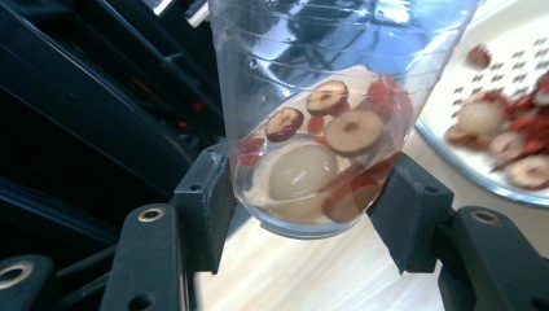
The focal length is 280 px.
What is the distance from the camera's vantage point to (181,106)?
1.809 m

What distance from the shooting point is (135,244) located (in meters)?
0.061

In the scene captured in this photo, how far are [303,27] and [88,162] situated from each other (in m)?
1.354

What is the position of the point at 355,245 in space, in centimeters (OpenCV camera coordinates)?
(8.2, 9.1, 28.4)

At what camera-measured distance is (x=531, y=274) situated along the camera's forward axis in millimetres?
53

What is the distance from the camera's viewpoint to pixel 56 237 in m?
0.991

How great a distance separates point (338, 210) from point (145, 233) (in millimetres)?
54

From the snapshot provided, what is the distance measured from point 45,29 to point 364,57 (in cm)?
157.7

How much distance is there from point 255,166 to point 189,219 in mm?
24

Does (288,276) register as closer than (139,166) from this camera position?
Yes

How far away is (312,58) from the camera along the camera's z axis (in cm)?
6.3

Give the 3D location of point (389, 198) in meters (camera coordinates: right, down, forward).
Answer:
(0.037, 0.014, 0.091)

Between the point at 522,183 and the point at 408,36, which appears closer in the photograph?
the point at 408,36

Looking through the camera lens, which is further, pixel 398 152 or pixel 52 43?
pixel 52 43

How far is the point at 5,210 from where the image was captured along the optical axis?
0.882 meters

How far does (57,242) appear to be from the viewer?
100.3 centimetres

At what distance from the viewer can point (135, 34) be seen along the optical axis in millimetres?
1195
